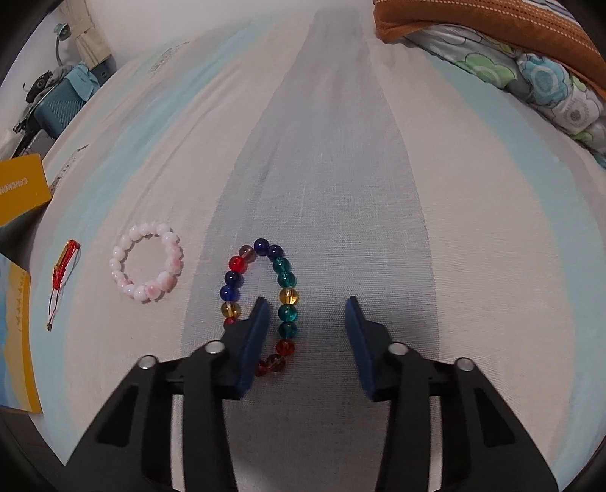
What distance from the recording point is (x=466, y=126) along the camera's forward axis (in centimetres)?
20.1

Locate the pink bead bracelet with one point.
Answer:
(148, 260)

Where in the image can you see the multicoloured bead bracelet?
[282,295]

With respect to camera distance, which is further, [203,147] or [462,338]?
[203,147]

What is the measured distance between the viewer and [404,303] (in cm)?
12.2

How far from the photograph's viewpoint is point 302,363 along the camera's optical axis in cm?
11.2

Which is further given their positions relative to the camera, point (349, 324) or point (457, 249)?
point (457, 249)

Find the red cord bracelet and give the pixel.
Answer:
(64, 260)

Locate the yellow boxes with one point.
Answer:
[18,187]

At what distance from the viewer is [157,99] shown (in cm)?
32.6

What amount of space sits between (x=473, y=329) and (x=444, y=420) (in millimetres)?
77

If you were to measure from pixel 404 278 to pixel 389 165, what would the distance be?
0.308 feet

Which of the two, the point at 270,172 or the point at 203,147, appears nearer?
the point at 270,172

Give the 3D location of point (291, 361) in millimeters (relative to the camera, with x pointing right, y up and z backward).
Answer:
(-10, -61, -113)

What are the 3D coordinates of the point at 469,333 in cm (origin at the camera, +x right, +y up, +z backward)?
(9.5, -5.2, -10.8)

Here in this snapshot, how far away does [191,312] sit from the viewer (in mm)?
128

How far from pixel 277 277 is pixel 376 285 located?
5.6cm

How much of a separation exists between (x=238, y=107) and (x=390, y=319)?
0.282 metres

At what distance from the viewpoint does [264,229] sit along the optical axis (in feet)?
0.497

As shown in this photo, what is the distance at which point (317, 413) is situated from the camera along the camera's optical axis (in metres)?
0.099

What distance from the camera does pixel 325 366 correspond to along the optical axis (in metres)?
0.110
